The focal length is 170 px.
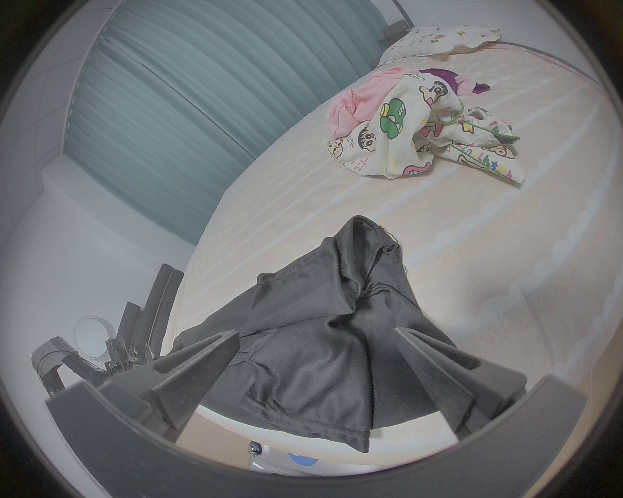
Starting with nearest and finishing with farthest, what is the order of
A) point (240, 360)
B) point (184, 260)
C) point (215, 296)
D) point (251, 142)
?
point (240, 360) < point (215, 296) < point (251, 142) < point (184, 260)

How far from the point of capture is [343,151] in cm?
26.5

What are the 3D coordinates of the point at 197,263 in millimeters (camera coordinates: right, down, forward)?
(-530, 66, 693)

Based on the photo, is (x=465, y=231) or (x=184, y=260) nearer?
(x=465, y=231)

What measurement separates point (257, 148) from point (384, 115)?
1.558 m

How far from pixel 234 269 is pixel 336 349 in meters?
0.331

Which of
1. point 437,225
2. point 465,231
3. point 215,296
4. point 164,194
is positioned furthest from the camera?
point 164,194

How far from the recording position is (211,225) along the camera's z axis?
0.942 m

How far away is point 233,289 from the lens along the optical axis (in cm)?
33.7

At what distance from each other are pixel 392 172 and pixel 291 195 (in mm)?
240

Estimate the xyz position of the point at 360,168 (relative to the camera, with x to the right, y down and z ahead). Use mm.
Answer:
(79, -128, 244)

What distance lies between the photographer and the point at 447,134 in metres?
0.137

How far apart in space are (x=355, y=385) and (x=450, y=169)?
0.824ft

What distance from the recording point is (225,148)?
1.325 metres

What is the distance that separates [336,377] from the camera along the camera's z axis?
0.383ft

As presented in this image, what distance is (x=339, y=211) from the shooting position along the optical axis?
246mm

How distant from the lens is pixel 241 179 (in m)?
1.094

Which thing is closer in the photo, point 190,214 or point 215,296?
point 215,296

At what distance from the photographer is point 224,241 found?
0.547m

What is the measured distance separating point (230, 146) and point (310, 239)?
1598mm

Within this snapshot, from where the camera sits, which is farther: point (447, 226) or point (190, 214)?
point (190, 214)

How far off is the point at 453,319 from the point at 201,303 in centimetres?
56.0

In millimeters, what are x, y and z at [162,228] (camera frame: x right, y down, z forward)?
(-2059, -292, 1842)
